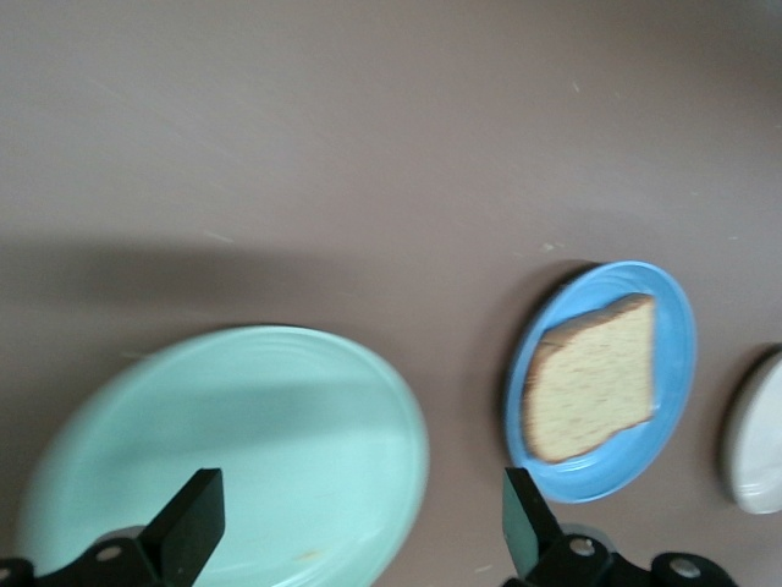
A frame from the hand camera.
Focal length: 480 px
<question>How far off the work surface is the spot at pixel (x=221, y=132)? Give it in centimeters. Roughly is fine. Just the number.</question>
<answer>0</answer>
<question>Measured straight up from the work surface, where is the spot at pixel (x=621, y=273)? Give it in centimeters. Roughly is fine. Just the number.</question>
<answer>2</answer>
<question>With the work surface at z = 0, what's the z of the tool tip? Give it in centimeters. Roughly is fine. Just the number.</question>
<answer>11</answer>
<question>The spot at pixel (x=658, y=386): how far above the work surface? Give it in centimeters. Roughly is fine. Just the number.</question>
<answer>2</answer>
